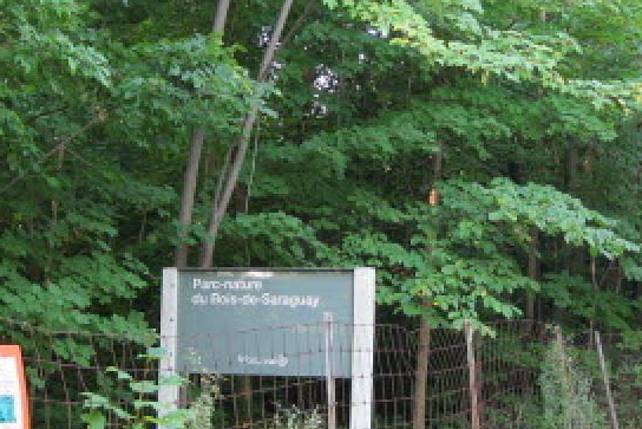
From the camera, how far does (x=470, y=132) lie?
11.5 meters

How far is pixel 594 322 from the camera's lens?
589 inches

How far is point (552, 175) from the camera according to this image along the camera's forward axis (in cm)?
1477

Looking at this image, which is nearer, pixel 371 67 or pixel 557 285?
pixel 371 67

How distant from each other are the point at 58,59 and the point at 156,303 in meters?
4.05

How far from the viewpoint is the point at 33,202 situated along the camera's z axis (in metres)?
8.65

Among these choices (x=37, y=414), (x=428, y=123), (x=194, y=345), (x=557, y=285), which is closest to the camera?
(x=194, y=345)

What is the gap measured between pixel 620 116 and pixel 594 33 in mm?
1100

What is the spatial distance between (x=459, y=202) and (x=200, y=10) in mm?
3583

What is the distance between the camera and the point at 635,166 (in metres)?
15.2

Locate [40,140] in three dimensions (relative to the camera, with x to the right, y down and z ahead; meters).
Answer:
(-2.38, -0.63, 8.67)

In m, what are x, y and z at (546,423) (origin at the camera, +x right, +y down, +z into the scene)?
(2.54, 2.35, 10.91)

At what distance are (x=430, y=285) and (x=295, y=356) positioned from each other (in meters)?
3.79

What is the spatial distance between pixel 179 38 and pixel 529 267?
664 centimetres

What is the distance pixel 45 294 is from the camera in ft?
25.5

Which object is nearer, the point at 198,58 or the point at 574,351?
the point at 198,58

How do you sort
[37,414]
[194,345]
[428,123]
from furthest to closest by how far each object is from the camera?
[428,123] > [37,414] > [194,345]

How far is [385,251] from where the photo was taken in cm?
1121

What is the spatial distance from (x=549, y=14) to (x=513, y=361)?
179 inches

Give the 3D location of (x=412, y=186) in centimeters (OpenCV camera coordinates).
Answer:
(121, -37, 1301)

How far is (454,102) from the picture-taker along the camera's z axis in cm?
1180

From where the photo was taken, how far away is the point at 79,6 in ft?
24.8
